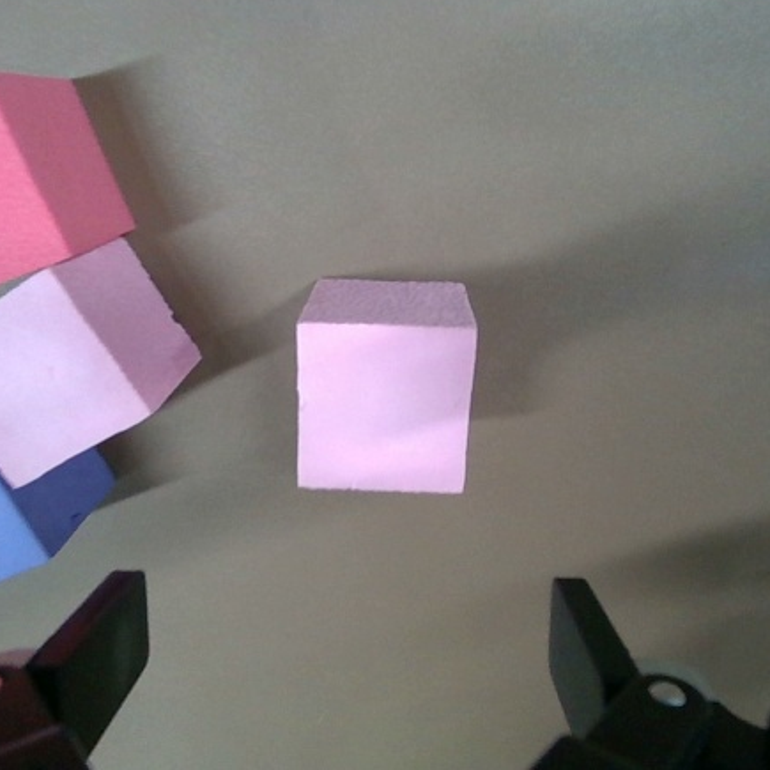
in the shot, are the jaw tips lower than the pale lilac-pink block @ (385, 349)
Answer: yes
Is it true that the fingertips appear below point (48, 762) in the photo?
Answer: no
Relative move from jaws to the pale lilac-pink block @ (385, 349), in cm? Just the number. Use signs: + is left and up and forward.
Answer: -0.7, +5.7, +7.1
